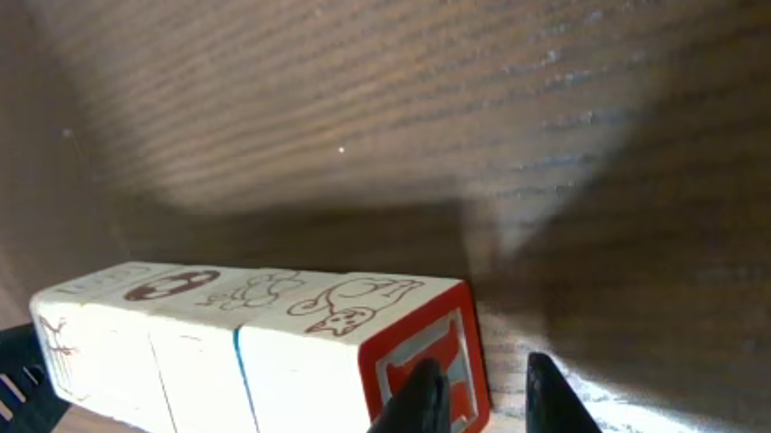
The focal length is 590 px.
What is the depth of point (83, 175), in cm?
18.1
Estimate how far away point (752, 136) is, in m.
0.079
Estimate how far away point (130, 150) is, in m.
0.163
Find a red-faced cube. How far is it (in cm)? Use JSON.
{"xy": [334, 349], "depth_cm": 9.0}
